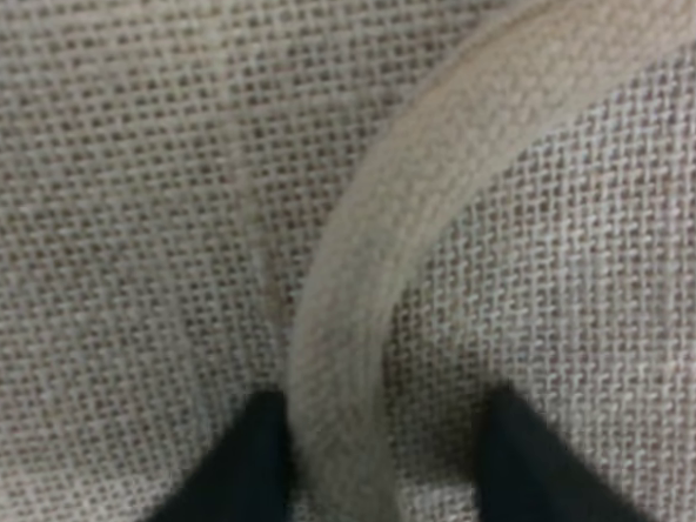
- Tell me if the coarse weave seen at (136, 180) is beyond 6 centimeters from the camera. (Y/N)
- Y.
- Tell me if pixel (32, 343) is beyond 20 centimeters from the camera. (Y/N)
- N.
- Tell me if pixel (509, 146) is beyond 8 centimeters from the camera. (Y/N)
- Y.
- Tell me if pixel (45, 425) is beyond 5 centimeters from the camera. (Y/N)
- Y.
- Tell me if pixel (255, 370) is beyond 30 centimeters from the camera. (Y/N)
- N.
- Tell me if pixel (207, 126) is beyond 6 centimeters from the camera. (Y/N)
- Y.
